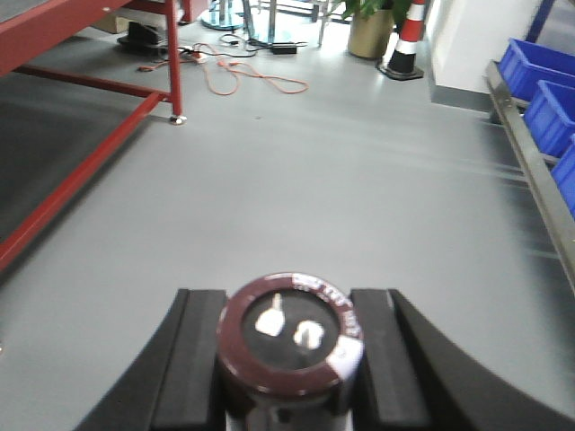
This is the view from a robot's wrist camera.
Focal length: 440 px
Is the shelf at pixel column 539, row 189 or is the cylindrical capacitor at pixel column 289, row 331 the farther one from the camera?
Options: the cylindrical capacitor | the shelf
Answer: the shelf
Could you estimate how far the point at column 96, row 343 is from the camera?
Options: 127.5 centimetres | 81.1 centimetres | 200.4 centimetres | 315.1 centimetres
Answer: 127.5 centimetres
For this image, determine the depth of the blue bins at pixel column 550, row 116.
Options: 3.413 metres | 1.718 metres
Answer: 1.718 metres
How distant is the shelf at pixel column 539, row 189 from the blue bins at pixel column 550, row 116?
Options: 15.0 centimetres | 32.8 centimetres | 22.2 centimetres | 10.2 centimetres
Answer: 32.8 centimetres
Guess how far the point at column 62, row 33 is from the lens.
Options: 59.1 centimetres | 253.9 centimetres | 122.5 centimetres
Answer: 122.5 centimetres
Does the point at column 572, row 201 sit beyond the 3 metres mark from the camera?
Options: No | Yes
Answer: No
